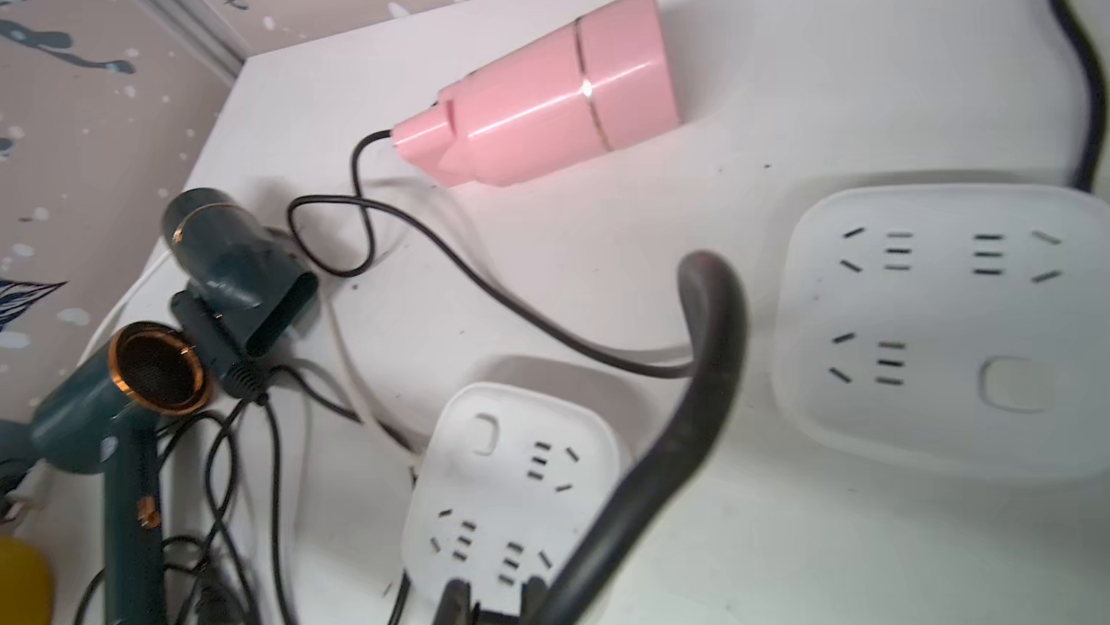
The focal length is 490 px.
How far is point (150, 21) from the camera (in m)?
0.56
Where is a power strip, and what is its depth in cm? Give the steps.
Position in the image: (956, 326)
Edge pixels: (956, 473), (969, 183)
Span in the image = √((969 − 956)² + (473 − 183)²) = 290 px
True span ≈ 10.0 cm
Depth = focal length × true span / span in the image = 490 × 10.0 / 290 = 16.9 cm
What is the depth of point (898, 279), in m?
0.18
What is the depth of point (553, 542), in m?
0.20
